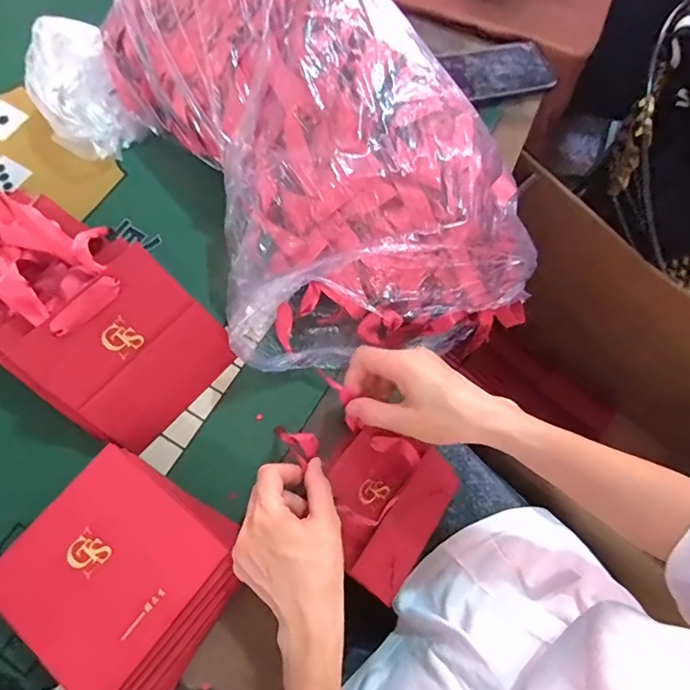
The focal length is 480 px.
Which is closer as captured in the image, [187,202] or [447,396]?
[447,396]

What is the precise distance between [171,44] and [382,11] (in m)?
0.20

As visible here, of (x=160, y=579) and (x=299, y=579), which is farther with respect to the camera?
(x=160, y=579)

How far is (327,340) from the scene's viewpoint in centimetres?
48.1

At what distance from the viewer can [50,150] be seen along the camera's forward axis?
0.55 meters

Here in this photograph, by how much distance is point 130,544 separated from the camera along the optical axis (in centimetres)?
37.8

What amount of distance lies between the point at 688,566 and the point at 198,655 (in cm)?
40.1

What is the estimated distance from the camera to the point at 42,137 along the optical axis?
554 millimetres

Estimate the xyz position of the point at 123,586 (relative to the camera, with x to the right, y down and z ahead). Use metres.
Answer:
(-0.171, 0.187, 0.366)

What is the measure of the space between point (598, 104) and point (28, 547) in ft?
3.48

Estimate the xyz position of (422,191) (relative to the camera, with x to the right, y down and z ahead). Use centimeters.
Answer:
(6.8, -13.5, 42.4)

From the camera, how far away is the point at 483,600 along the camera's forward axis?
1.528ft

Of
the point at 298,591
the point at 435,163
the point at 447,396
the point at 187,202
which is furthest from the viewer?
the point at 187,202

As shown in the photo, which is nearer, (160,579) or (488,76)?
(160,579)

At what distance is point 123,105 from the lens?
54.5cm

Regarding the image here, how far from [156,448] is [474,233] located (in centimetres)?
35.0

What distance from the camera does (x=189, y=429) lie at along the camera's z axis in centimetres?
45.5

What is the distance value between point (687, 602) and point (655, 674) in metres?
0.12

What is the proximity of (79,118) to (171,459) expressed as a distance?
0.38 m

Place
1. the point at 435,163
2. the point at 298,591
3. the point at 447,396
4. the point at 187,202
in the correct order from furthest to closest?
1. the point at 187,202
2. the point at 435,163
3. the point at 447,396
4. the point at 298,591

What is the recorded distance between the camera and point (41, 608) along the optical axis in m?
0.35

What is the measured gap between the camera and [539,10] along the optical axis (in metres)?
0.64

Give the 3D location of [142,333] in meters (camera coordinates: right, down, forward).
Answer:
(-0.182, -0.010, 0.429)
